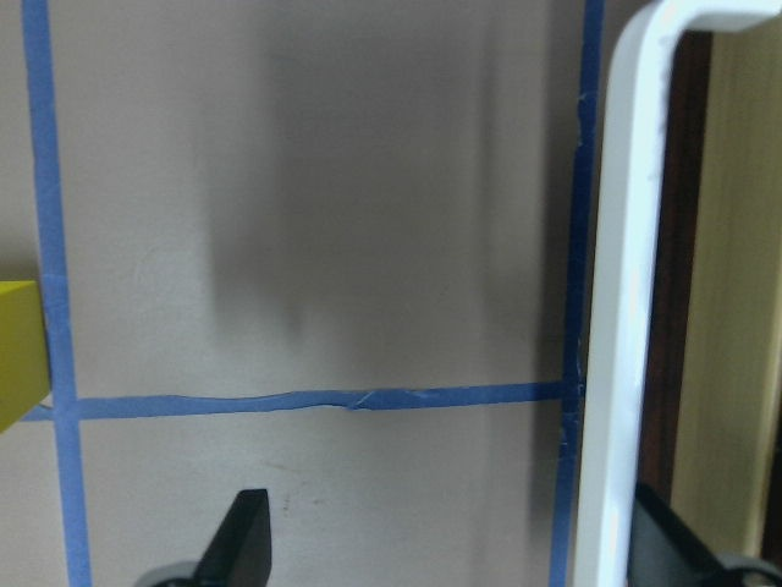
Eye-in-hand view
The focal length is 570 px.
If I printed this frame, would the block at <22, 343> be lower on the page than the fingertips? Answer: No.
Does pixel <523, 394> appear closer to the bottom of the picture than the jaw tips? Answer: No.
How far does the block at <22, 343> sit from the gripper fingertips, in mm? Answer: Distance is 179 millimetres.
